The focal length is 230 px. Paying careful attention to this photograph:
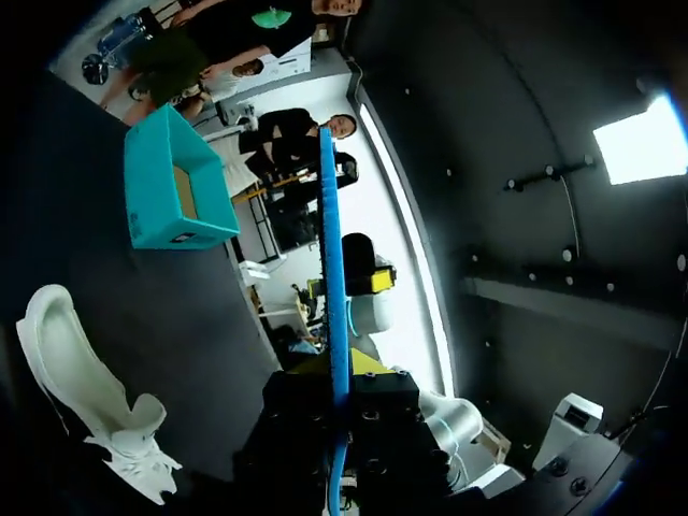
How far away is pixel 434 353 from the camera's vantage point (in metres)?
3.502

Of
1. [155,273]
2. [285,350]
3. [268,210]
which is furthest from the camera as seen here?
[268,210]

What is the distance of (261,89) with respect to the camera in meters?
2.331

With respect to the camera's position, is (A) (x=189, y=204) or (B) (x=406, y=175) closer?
(A) (x=189, y=204)

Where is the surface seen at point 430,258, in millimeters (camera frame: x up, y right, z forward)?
(70, 1252, 3054)

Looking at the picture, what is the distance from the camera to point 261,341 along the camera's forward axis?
0.895m

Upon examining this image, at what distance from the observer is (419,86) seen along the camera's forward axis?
2497 mm

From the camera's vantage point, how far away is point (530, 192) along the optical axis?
1669 mm

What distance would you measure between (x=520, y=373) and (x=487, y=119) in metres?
3.490

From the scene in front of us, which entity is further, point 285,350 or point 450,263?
point 450,263

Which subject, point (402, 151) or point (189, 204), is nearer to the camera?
point (189, 204)

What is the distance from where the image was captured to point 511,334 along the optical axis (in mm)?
2525

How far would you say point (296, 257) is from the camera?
10.111 ft

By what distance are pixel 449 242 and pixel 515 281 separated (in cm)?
127.8

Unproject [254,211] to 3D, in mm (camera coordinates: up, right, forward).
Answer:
(730, -1228, 2955)

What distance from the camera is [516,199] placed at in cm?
190.5

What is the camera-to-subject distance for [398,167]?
2929mm

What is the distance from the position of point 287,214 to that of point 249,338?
2.134 meters

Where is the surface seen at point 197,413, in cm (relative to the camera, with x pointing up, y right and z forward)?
(-29.9, -28.9, 30.9)

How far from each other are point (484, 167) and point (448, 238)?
4.010ft

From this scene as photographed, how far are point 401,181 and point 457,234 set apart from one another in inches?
46.84

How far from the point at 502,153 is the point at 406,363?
3367 mm

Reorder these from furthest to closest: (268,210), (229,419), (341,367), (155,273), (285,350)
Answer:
(268,210) > (285,350) > (229,419) > (155,273) > (341,367)
